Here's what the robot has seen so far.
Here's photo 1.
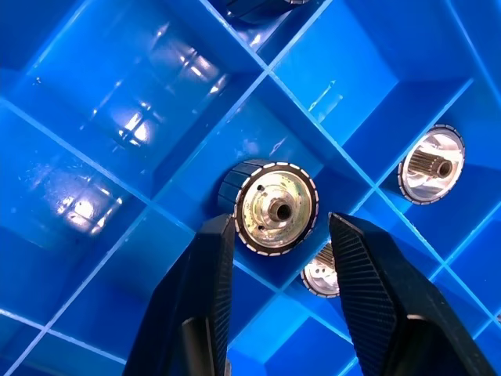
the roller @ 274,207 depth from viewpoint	0.122 m.
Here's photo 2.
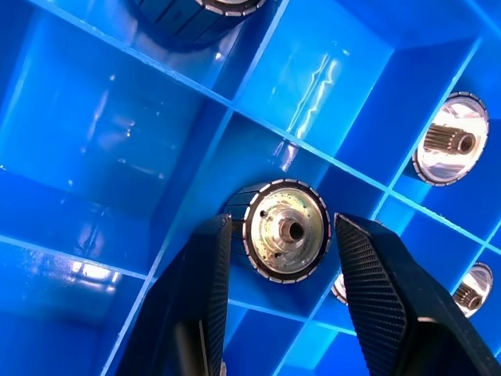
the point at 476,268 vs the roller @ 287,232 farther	The point at 476,268.
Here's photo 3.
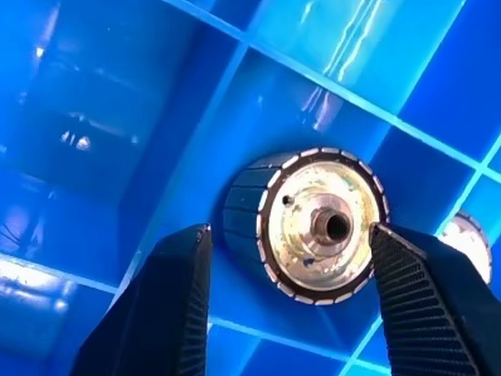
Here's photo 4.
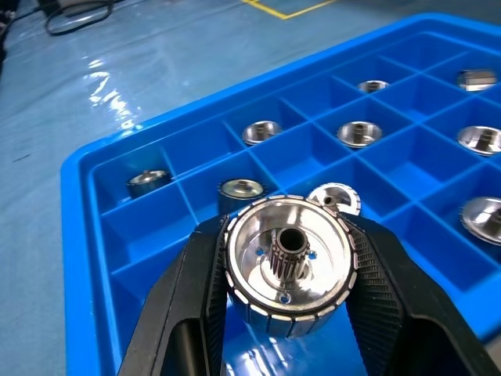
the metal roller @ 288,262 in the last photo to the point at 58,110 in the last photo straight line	0.484 m.
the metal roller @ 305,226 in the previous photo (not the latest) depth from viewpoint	0.124 m.
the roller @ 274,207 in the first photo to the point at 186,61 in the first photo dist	0.067 m.
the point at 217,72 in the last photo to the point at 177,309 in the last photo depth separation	0.377 m.
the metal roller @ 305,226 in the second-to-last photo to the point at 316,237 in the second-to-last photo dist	0.004 m.
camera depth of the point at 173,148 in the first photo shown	0.129 m.
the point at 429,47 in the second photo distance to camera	0.116 m.
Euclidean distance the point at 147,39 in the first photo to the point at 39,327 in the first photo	0.105 m.
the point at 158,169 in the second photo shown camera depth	0.119 m.
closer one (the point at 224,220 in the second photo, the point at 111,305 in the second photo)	The point at 224,220 in the second photo.
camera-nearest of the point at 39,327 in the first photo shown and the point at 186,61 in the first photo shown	The point at 39,327 in the first photo shown.
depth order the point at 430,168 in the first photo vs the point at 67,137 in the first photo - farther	The point at 430,168 in the first photo.
